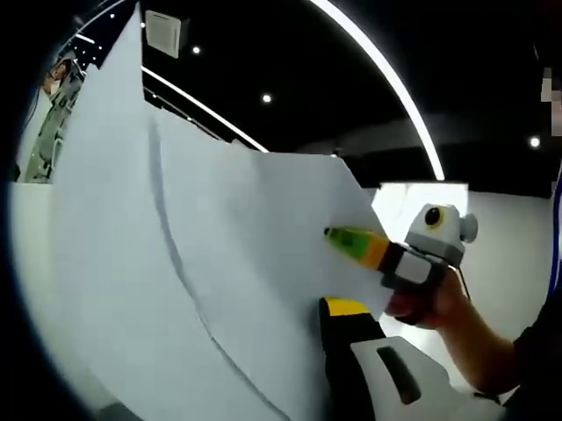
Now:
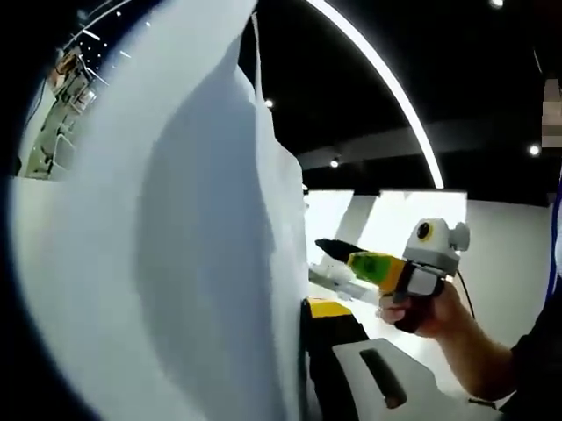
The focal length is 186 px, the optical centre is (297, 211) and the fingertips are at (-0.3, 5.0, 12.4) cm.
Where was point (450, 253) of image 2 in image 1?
[458, 244]
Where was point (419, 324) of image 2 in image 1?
[421, 317]
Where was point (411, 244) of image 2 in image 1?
[415, 230]
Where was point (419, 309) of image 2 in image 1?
[423, 301]
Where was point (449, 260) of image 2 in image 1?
[455, 251]
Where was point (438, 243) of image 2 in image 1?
[448, 232]
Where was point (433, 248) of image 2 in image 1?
[441, 238]
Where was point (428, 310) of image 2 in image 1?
[430, 301]
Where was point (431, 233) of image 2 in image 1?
[442, 221]
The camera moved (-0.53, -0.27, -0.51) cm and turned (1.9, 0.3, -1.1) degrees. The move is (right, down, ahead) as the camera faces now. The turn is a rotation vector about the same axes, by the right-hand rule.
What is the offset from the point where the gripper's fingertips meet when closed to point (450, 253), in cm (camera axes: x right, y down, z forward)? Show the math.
Match in image 1: (458, 244)
Lens distortion: too large to triangulate
Estimated depth ≈ 16.8 cm
Right of the camera ≈ 19.1 cm
Down from the camera ≈ 5.2 cm
From the fingertips = (right, down, depth) - fingertips = (19.1, 5.2, 16.8) - (-0.3, 5.0, 12.4) = (19.4, 0.2, 4.4) cm
Between the fingers? no
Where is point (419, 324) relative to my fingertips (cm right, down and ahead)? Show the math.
Match in image 1: (421, 317)
Lens distortion: too large to triangulate
Estimated depth ≈ 16.2 cm
Right of the camera ≈ 15.3 cm
Down from the camera ≈ 14.3 cm
From the fingertips = (right, down, depth) - fingertips = (15.3, 14.3, 16.2) - (-0.3, 5.0, 12.4) = (15.6, 9.3, 3.8) cm
Between the fingers? no
